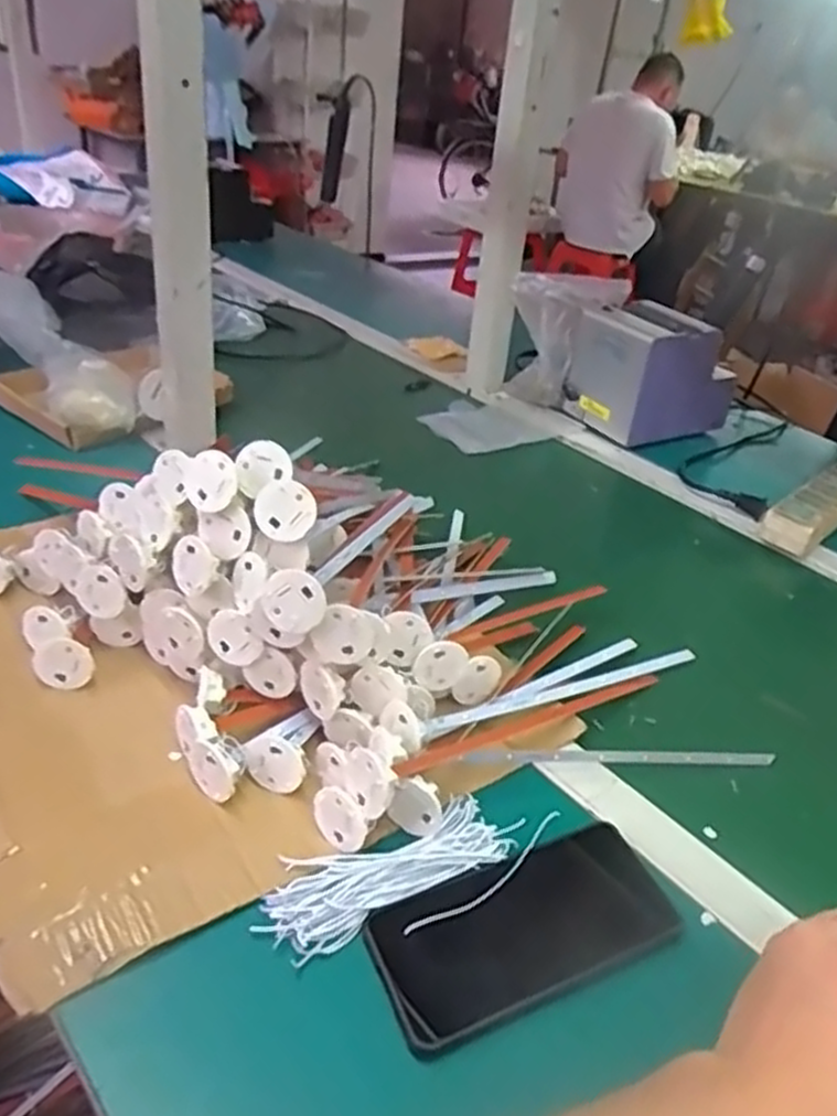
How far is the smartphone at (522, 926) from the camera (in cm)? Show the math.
Edges: (387, 996), (649, 869)
True size across the view ~ 15.9 cm
Size in pixels = sqrt((649 - 387)**2 + (996 - 869)**2) = 291 px
Focal length ~ 820 px
Depth = focal length * true size / size in pixels = 820 * 15.9 / 291 = 44.8 cm
